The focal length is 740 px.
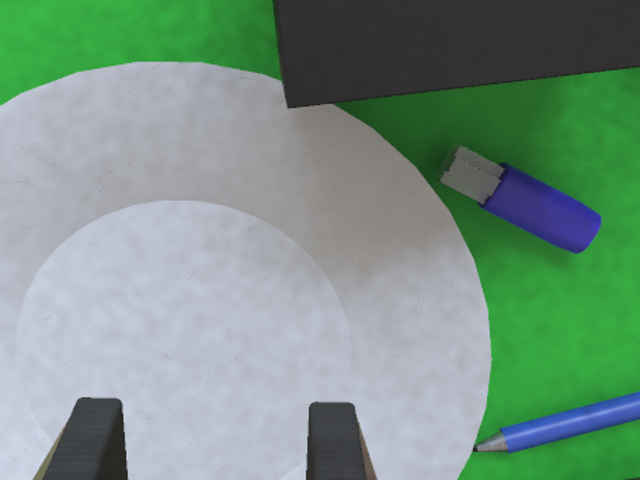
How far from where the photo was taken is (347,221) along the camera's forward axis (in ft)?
0.709

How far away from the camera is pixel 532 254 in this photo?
23.4 centimetres

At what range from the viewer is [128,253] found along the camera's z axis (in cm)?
22.1

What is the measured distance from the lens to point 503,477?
0.848 feet

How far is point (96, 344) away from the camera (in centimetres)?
22.9

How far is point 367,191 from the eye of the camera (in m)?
0.211

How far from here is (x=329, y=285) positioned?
22.9 centimetres

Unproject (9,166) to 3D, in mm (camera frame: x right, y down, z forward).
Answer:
(-87, -21, 202)

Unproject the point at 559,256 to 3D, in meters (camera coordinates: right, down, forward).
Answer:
(0.074, 0.005, 0.235)

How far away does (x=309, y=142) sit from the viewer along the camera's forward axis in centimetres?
20.5
